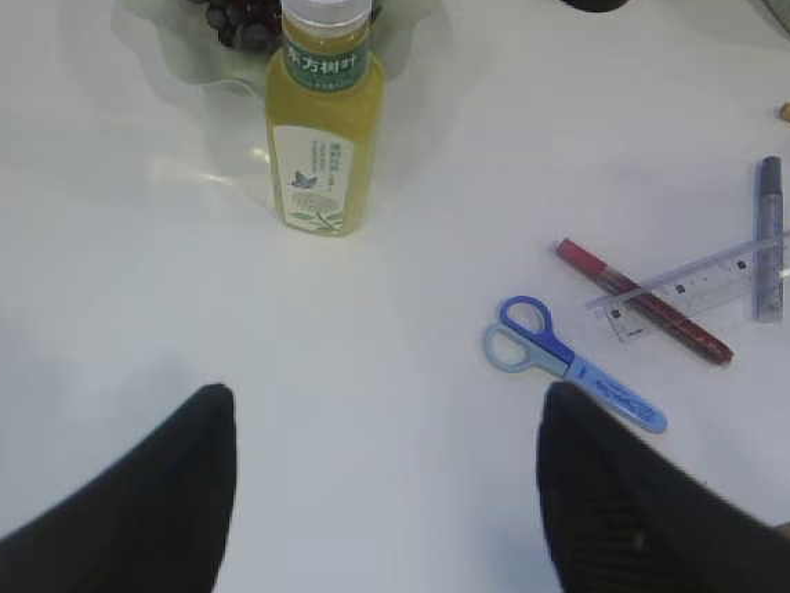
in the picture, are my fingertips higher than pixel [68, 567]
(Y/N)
Y

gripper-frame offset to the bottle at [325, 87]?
Left 2.9 centimetres, then up 2.9 centimetres, then forward 23.2 centimetres

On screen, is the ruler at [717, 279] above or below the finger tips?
Above

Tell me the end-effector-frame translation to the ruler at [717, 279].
Right 22.6 centimetres, then down 11.2 centimetres, then forward 32.5 centimetres

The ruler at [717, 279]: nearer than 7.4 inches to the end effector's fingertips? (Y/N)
N

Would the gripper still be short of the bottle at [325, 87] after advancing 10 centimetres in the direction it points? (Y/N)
Y

